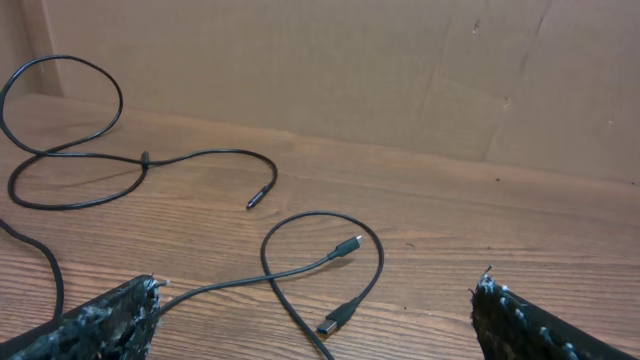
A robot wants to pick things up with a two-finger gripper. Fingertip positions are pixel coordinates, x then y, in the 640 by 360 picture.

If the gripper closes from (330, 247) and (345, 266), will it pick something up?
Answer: Yes

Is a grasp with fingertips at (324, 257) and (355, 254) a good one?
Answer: No

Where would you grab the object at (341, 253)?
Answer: [[333, 245], [351, 265]]

